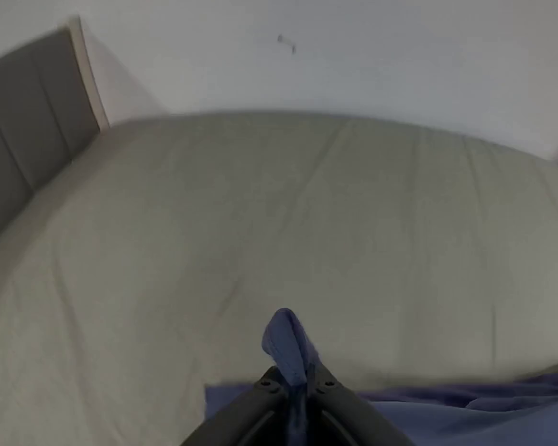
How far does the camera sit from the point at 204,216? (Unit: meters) Roughly 0.342 meters from the viewpoint.
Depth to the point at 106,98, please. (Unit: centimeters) Somewhere near 69.6 centimeters.
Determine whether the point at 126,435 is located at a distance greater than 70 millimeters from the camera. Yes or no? yes
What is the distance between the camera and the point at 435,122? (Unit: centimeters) Its depth is about 58.0 centimeters.
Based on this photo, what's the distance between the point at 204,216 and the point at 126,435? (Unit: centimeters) About 26.2 centimeters, straight-line.
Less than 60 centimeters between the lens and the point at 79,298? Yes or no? yes
